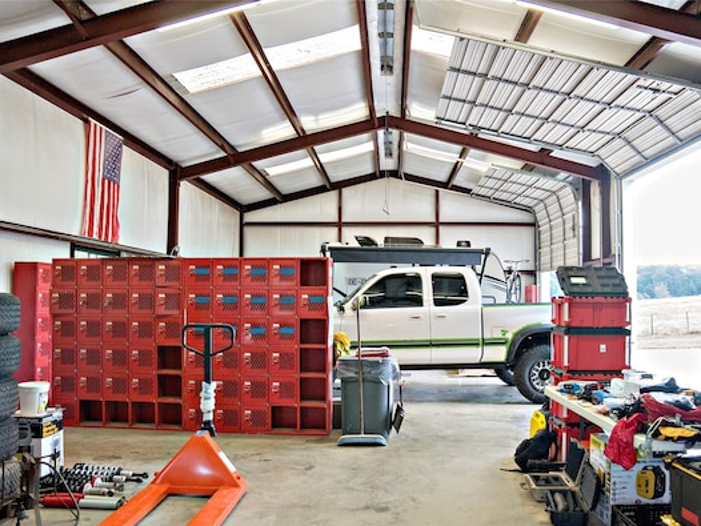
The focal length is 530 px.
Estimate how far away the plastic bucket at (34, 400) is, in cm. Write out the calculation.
Endpoints: (33, 380), (33, 416)
Actual size ≈ 28.0 cm
Size in the image = 416 − 380 = 36 px
Depth = focal length × actual size / size in the image = 530 × 28.0 / 36 = 412.2 cm
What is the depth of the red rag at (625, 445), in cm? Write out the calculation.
Endpoints: (638, 412), (625, 469)
Actual size ≈ 32.6 cm
Size in the image = √((638 − 625)² + (469 − 412)²) = 58 px
Depth = focal length × actual size / size in the image = 530 × 32.6 / 58 = 297.9 cm
